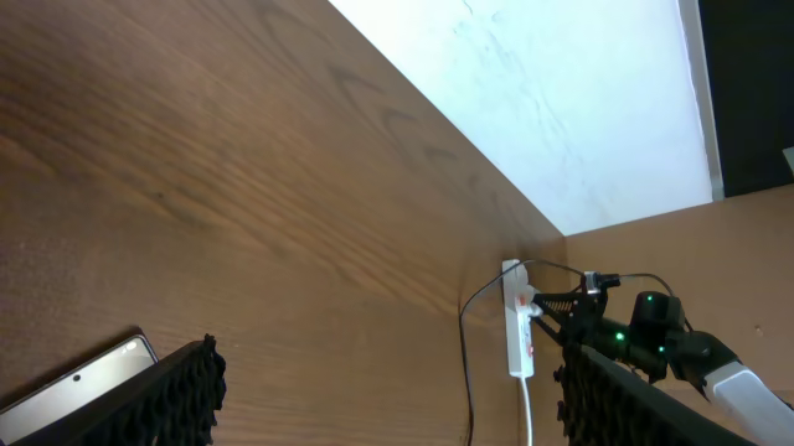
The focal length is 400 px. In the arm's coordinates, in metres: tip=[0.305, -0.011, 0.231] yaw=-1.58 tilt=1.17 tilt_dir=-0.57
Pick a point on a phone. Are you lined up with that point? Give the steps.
Phone: at (83, 384)
Where the gripper would land if lowered vertically: (68, 388)
Gap right in the picture ≈ 0.006 m
Gap up in the picture ≈ 0.002 m
Picture right, in the arm's axes = (cos(yaw), sin(yaw)) = (cos(-1.58), sin(-1.58)) = (-0.009, -1.000)
Picture up, in the arm's axes = (-sin(yaw), cos(yaw)) = (1.000, -0.009)
Move = gap right × picture right + gap up × picture up = 0.006 × (-0.009, -1.000) + 0.002 × (1.000, -0.009) = (0.002, -0.006) m
Target = tip + move = (0.305, -0.011) + (0.002, -0.006) = (0.307, -0.017) m
Distance to move = √(0.002² + (-0.006)²) = 0.006 m
Lined up (within 0.02 m)? 0.006 < 0.02, so yes
